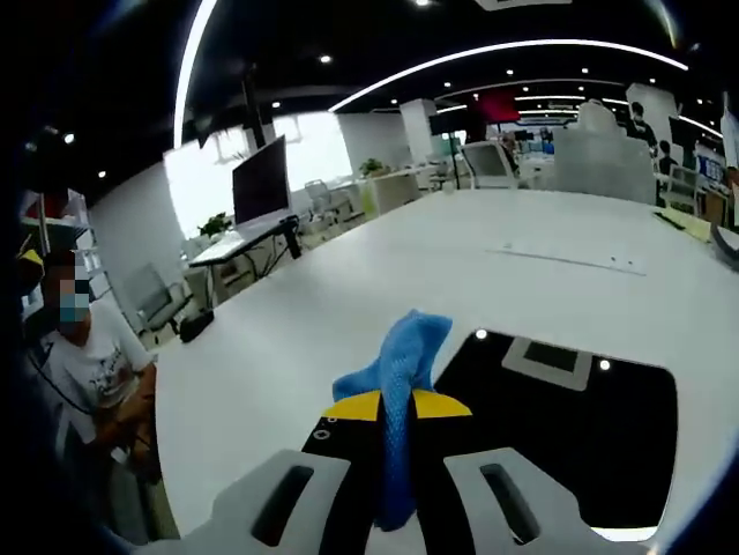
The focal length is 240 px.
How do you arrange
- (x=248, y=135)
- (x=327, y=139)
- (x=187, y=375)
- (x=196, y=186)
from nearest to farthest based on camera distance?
(x=187, y=375)
(x=196, y=186)
(x=248, y=135)
(x=327, y=139)

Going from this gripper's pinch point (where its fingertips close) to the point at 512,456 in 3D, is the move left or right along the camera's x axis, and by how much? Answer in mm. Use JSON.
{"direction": "right", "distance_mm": 25}

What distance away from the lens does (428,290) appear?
333mm

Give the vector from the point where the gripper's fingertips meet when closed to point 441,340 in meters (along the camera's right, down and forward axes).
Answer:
(0.020, -0.024, 0.005)

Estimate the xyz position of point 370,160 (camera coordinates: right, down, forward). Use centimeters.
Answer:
(-28.0, -218.5, 389.1)

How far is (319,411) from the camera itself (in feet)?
0.638

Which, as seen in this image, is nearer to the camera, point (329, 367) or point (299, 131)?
point (329, 367)

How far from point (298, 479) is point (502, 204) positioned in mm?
776

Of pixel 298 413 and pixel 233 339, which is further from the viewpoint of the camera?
pixel 233 339

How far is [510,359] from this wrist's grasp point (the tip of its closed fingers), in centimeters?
11.7

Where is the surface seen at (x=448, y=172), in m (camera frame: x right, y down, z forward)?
(1.131, -2.020, 3.990)

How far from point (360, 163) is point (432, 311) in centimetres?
578.8

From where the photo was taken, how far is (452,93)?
15.086 ft

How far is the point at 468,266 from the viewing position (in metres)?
0.366

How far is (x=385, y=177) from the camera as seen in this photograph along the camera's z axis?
11.322ft

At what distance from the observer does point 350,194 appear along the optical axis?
13.899 ft

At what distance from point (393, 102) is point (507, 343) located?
6.519 metres

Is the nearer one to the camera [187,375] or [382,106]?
[187,375]

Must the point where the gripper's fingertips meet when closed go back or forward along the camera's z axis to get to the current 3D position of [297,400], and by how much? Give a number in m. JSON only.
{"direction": "forward", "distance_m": 0.082}

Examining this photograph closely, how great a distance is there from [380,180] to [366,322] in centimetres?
356.1

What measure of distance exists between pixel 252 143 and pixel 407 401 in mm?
5114

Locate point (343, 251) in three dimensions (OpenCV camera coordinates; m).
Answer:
(-0.102, -0.080, 0.577)

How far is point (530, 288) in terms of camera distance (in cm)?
27.4

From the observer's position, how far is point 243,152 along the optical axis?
348.5cm

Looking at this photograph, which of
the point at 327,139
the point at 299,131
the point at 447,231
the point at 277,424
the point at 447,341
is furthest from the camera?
the point at 327,139

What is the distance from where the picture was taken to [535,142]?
14.793 ft

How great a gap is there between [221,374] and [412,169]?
3.879 meters
